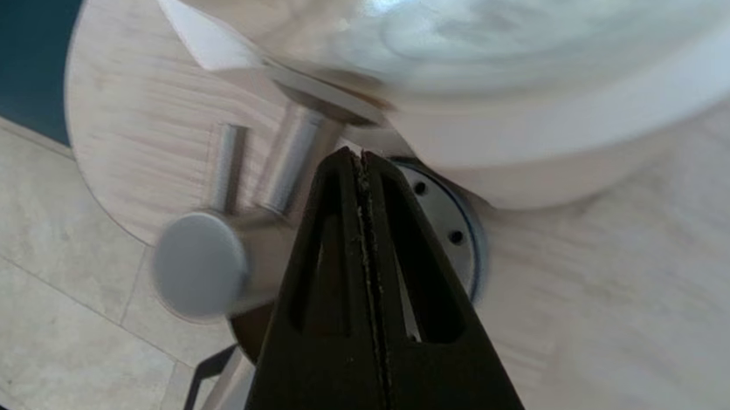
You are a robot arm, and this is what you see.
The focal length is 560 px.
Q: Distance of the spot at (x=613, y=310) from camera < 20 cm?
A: no
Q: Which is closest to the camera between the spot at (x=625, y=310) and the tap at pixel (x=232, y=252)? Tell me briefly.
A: The tap at pixel (x=232, y=252) is closer.
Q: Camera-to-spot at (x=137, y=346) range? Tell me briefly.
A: The depth is 132.9 cm.
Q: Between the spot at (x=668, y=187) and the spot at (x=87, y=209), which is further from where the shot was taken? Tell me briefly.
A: The spot at (x=87, y=209) is deeper.
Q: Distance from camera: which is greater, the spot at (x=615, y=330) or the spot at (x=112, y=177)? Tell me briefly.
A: The spot at (x=112, y=177) is the farther one.
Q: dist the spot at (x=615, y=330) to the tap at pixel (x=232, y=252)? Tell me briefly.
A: That's roughly 28.3 cm.
